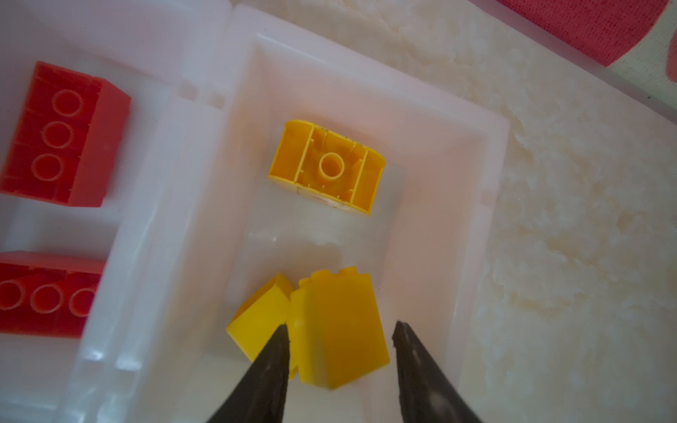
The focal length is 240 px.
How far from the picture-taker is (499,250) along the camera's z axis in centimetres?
18.8

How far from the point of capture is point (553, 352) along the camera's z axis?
190mm

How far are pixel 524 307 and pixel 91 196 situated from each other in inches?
11.79

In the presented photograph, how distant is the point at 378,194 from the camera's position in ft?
0.563

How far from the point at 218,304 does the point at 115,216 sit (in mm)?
79

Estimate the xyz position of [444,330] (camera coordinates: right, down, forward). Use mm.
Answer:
(41, 49, 95)

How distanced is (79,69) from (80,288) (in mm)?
122

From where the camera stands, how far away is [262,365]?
0.232 feet

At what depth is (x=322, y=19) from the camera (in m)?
0.175

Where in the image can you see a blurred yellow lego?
(339, 326)

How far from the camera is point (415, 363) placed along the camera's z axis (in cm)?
7.1

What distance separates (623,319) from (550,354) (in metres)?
0.078

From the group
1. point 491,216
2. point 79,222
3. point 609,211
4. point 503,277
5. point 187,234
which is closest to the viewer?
point 187,234

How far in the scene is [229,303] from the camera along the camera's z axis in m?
0.149

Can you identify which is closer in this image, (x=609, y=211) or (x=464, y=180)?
(x=464, y=180)

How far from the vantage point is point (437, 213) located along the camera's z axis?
121 millimetres

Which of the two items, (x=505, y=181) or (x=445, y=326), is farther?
(x=505, y=181)

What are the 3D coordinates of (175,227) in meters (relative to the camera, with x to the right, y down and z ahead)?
(-0.055, 0.008, 0.078)
